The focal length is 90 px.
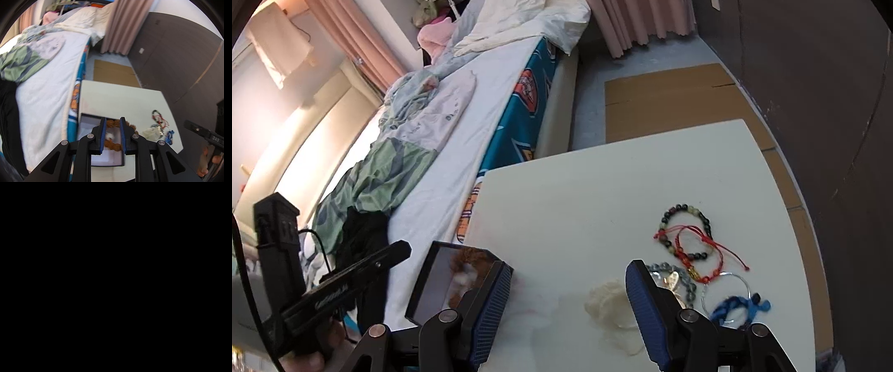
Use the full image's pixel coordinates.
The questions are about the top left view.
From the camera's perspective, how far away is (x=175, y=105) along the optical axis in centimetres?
68.0

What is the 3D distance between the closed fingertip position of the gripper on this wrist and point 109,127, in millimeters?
71

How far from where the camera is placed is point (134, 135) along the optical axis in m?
0.080

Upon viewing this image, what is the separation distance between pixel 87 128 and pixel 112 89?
193mm

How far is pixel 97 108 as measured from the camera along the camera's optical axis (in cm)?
27.7

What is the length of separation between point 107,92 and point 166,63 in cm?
88.2

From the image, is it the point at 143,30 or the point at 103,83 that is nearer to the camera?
the point at 103,83

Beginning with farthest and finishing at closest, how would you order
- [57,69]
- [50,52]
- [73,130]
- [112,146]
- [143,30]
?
1. [143,30]
2. [50,52]
3. [57,69]
4. [73,130]
5. [112,146]

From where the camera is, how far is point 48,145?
0.152 m

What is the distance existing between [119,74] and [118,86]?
0.932 metres

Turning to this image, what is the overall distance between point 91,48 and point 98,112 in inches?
63.56

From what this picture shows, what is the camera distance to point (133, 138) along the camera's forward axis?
75 mm

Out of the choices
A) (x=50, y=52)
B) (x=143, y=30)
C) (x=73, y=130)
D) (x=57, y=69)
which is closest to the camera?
(x=73, y=130)

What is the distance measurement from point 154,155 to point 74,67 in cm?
42.1

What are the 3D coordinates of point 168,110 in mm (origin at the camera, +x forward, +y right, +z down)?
(391, 298, 74)

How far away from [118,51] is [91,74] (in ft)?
2.957

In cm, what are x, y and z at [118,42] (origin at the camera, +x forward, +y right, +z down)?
(142.7, 11.6, -104.8)

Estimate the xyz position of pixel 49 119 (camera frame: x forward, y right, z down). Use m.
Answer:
(0.190, -0.176, 0.064)

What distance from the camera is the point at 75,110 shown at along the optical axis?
25.1 centimetres

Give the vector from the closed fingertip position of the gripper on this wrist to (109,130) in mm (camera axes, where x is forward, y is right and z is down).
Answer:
(64, -6, 46)

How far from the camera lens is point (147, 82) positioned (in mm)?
1133

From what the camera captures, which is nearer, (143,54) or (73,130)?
(73,130)

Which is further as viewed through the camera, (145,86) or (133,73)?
(133,73)

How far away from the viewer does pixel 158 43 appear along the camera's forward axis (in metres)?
0.897

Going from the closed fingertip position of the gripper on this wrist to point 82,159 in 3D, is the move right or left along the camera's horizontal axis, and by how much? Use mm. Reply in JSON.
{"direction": "left", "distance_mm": 23}

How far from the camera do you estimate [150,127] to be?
29.9 centimetres

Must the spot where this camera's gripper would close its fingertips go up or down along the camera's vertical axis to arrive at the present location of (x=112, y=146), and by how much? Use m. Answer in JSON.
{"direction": "down", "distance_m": 0.072}
